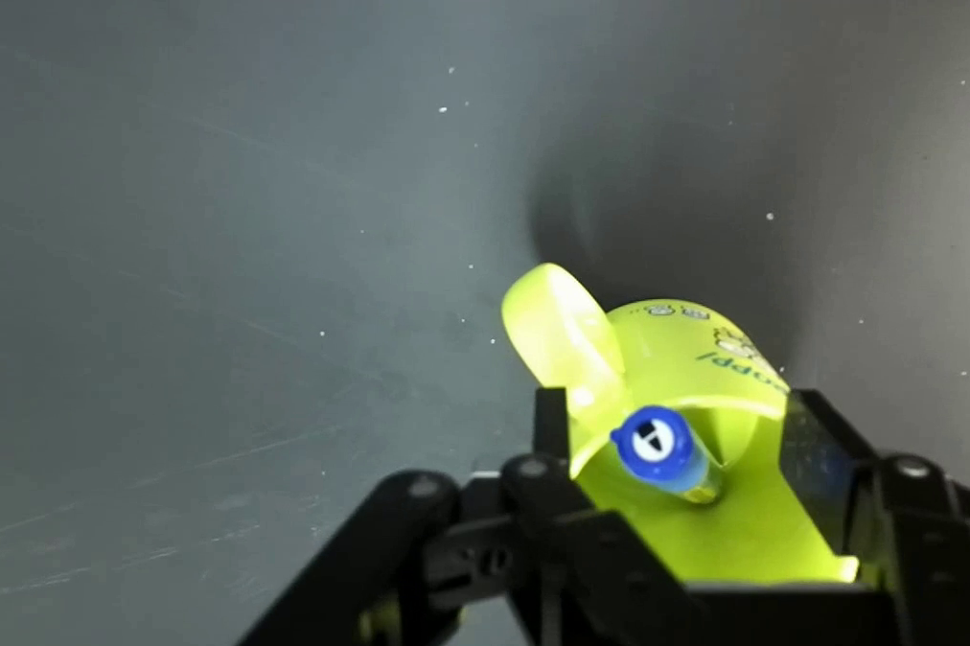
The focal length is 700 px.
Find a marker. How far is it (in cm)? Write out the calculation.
Position in the image: (668, 461)
Edge pixels: (641, 480), (698, 439)
Size in the image = sqrt((698 - 641)^2 + (480 - 439)^2) = 70 px
Physical size ≈ 1.6 cm
Distance = focal length * physical size / size in the image = 700 * 1.6 / 70 = 16.0 cm
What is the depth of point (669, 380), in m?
0.184
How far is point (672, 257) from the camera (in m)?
0.258
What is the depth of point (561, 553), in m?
0.094
